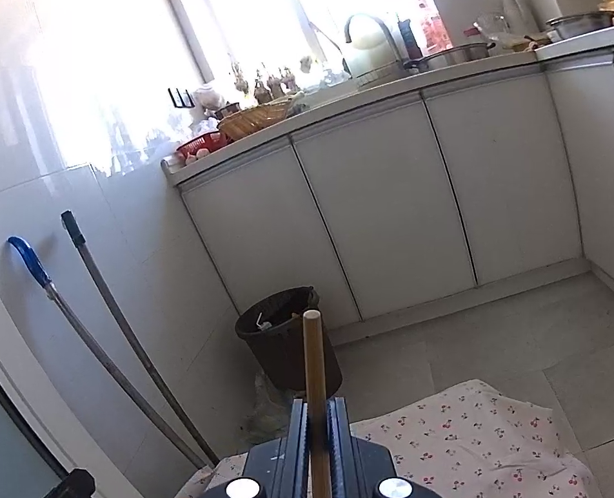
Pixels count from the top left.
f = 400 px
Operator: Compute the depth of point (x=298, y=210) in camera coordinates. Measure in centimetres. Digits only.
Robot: 121.2
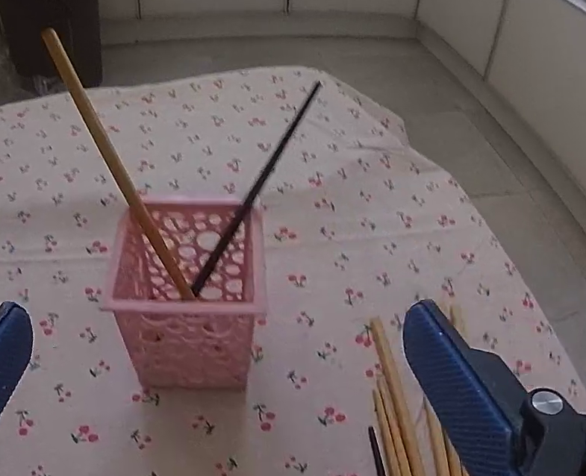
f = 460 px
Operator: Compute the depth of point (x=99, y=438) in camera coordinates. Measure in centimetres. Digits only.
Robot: 24.4
